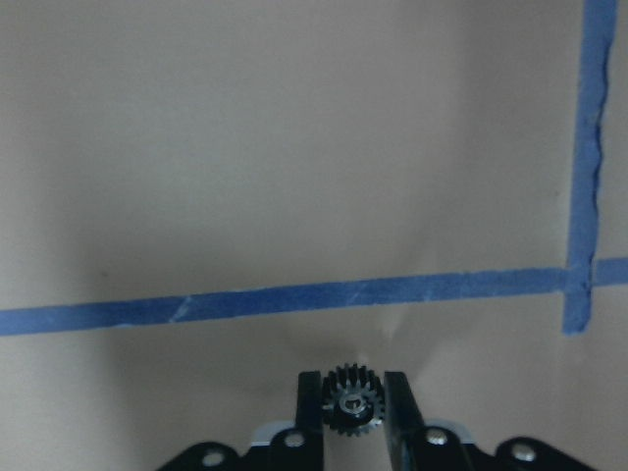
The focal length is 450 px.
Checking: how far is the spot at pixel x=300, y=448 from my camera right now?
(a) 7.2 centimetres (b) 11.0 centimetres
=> b
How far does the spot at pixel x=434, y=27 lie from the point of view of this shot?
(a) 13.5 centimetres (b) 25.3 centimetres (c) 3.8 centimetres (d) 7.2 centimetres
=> a
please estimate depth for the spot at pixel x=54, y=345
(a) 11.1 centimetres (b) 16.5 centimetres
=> b
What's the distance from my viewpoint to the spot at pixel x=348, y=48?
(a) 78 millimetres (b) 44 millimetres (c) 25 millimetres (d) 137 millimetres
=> d
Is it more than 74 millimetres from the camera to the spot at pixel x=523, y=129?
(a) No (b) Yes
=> b
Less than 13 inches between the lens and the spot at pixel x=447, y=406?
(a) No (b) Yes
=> b
